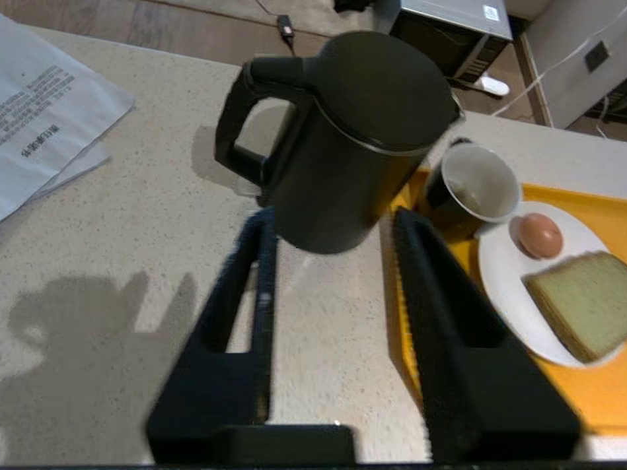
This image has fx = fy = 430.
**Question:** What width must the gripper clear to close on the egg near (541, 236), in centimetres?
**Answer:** Just about 4.8 centimetres.

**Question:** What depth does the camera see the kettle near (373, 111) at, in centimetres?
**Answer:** I'd say 31.1 centimetres.

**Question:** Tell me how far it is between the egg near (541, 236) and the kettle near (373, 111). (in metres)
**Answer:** Around 0.307 metres.

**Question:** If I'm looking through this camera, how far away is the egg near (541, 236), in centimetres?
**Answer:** The camera is 49.1 centimetres from the egg near (541, 236).

